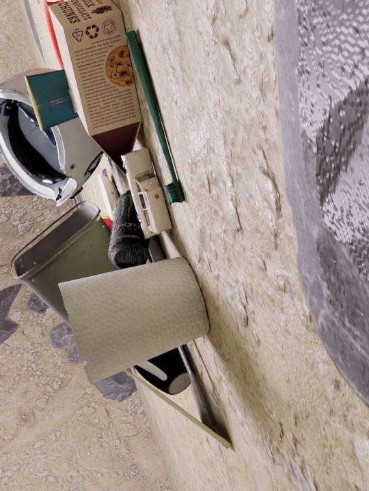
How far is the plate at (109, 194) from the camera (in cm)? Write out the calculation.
Edge pixels: (99, 174), (113, 218)
Physical size across the view ≈ 9.7 cm
Size in pixels = sqrt((113 - 99)^2 + (218 - 174)^2) = 46 px
Focal length ≈ 630 px
Depth = focal length * physical size / size in pixels = 630 * 9.7 / 46 = 132.8 cm
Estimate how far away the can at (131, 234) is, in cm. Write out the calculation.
Edge pixels: (124, 192), (139, 265)
Physical size across the view ≈ 10.3 cm
Size in pixels = sqrt((139 - 124)^2 + (265 - 192)^2) = 75 px
Depth = focal length * physical size / size in pixels = 630 * 10.3 / 75 = 86.5 cm
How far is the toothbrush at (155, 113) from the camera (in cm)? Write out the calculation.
Edge pixels: (128, 31), (177, 202)
Physical size across the view ≈ 19.1 cm
Size in pixels = sqrt((177 - 128)^2 + (202 - 31)^2) = 178 px
Depth = focal length * physical size / size in pixels = 630 * 19.1 / 178 = 67.6 cm
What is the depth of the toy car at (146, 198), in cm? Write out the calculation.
Edge pixels: (133, 150), (160, 233)
Physical size across the view ≈ 11.1 cm
Size in pixels = sqrt((160 - 133)^2 + (233 - 150)^2) = 87 px
Depth = focal length * physical size / size in pixels = 630 * 11.1 / 87 = 80.4 cm
